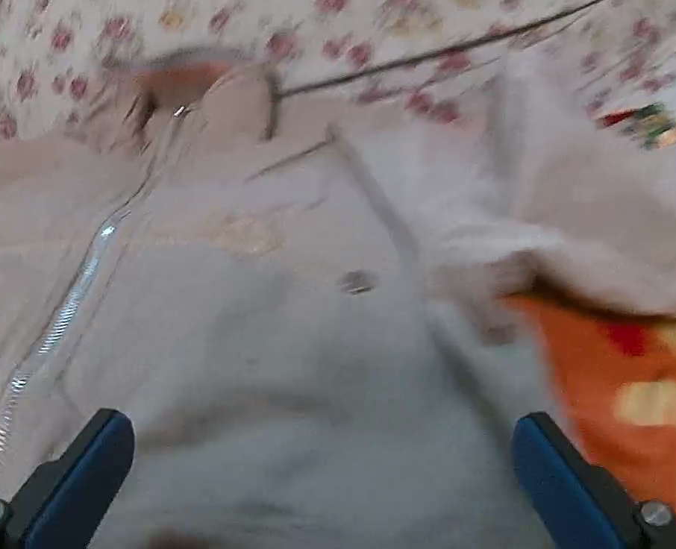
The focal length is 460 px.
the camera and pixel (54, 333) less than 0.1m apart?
No.
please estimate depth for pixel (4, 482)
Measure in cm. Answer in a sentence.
Looking through the camera, pixel (4, 482) is about 12cm away.
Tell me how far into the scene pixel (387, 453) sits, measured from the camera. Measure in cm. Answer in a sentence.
Along the camera's viewing axis, pixel (387, 453) is 14cm out.
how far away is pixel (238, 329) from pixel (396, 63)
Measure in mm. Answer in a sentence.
distance from pixel (396, 63) to pixel (238, 329) is roughly 278mm
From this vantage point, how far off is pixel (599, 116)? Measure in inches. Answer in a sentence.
Along the camera's viewing axis, pixel (599, 116) is 14in out.
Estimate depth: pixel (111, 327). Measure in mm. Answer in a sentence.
In this image, the depth of pixel (111, 327) is roughly 192mm.
